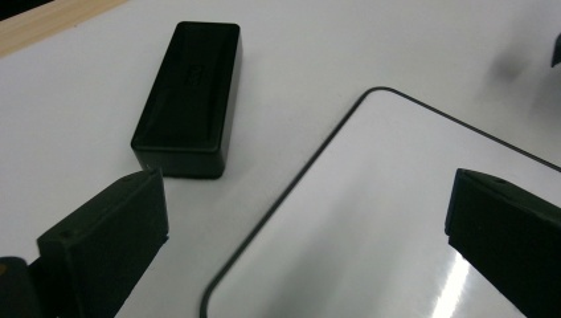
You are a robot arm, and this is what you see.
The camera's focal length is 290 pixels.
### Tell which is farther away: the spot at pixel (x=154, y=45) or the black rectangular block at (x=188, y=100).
The spot at pixel (x=154, y=45) is the farther one.

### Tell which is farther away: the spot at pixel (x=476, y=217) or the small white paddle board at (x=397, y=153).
The small white paddle board at (x=397, y=153) is the farther one.

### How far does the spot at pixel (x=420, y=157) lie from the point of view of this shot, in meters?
Looks like 0.19 m.

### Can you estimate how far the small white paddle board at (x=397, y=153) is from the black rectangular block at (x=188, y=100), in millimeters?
I get 140 mm.

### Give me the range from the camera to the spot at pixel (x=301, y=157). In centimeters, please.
The spot at pixel (x=301, y=157) sits about 19 cm away.

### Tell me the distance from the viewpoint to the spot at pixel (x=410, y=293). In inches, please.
That's 6 in.

